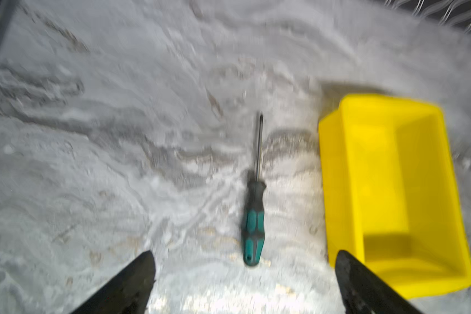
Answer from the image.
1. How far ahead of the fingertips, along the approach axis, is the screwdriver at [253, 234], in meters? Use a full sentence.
The approach depth from the fingertips to the screwdriver at [253, 234] is about 0.117 meters.
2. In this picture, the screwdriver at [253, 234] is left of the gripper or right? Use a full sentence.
The screwdriver at [253, 234] lies to the gripper's right.
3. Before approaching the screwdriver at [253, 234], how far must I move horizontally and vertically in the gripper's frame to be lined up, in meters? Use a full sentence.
The in-plane displacement from the gripper axis to the screwdriver at [253, 234] amounts to 0.010 meters right and 0.105 meters down.
